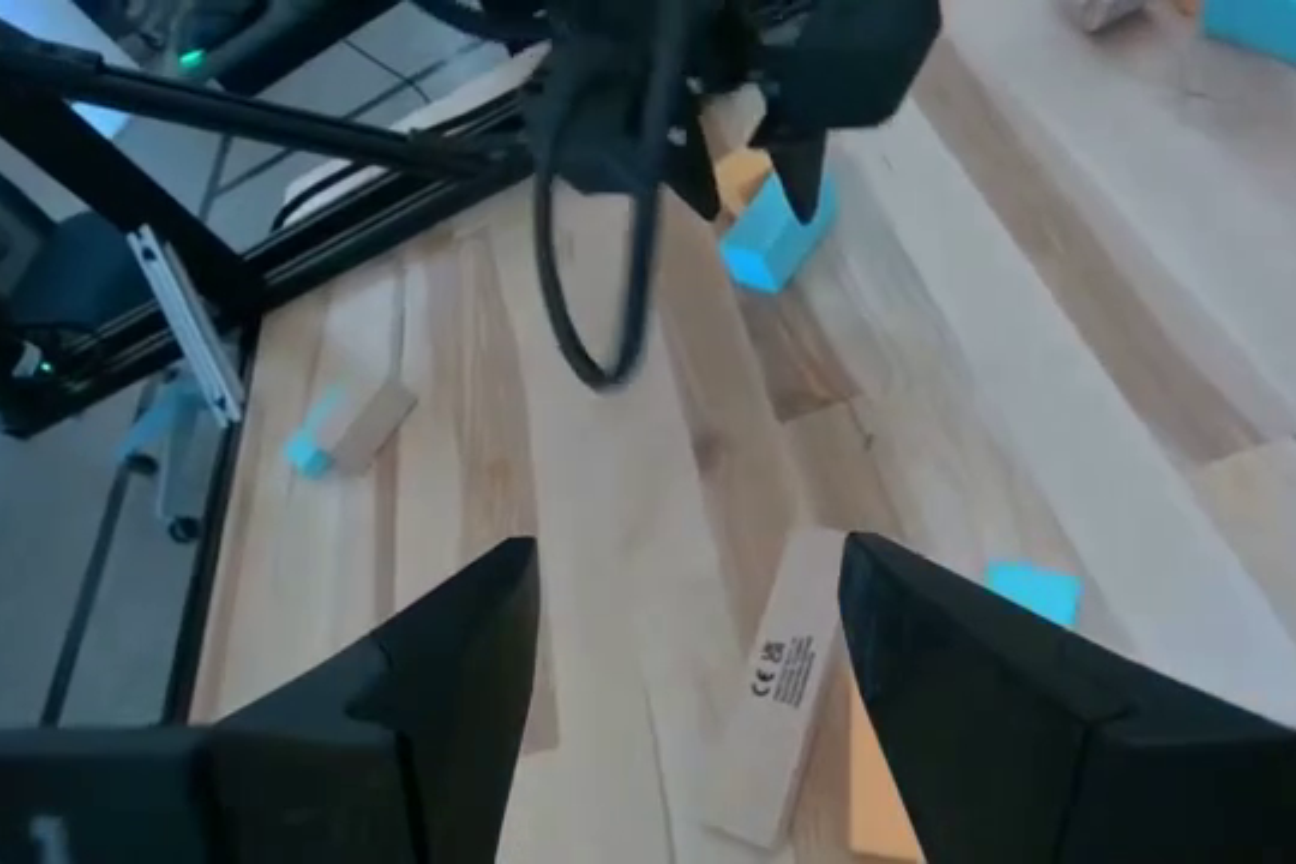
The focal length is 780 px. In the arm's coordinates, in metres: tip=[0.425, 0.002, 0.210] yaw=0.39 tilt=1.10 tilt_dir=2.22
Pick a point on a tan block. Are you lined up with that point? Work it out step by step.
Tan block: pixel (766, 697)
Spot straight below the gripper: (931, 854)
Error right in the image ≈ -0.045 m
Error up in the image ≈ 0.054 m
Image right, in the arm's axes = (cos(yaw), sin(yaw)) = (cos(0.39), sin(0.39)) = (0.925, 0.380)
Image up, in the arm's axes = (-sin(yaw), cos(yaw)) = (-0.380, 0.925)
Move = error right · image right + error up · image up = -0.045 · (0.925, 0.380) + 0.054 · (-0.380, 0.925) = (-0.062, 0.033) m
Goal = tip + move = (0.425, 0.002) + (-0.062, 0.033) = (0.363, 0.035) m
Distance to move = √((-0.062)² + 0.033²) = 0.070 m
Lined up (within 0.02 m)? 0.070 ≥ 0.02, so no
